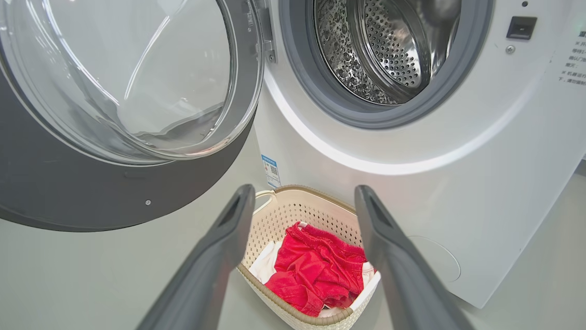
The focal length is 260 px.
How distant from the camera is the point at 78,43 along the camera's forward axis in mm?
244

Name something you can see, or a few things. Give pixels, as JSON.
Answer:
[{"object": "perforated steel drum", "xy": [377, 44]}]

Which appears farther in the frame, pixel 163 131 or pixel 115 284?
pixel 115 284

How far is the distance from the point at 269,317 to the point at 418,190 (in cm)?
36.0

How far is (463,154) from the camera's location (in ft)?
1.089

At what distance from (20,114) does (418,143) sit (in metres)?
0.463

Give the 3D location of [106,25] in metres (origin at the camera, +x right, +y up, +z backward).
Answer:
(-0.196, 0.146, -0.262)

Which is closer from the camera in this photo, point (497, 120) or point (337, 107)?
point (497, 120)

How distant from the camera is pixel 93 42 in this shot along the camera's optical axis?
255mm

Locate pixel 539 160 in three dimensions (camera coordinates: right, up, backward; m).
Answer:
(0.269, 0.005, -0.273)

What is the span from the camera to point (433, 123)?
358mm

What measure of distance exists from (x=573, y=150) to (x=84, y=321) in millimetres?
848

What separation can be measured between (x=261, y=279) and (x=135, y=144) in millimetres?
377

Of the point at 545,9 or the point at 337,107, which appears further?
the point at 337,107

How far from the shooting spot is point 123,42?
27.9 centimetres

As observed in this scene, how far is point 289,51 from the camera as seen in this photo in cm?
46.3

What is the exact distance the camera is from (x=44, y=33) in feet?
0.718

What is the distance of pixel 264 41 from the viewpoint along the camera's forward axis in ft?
1.472
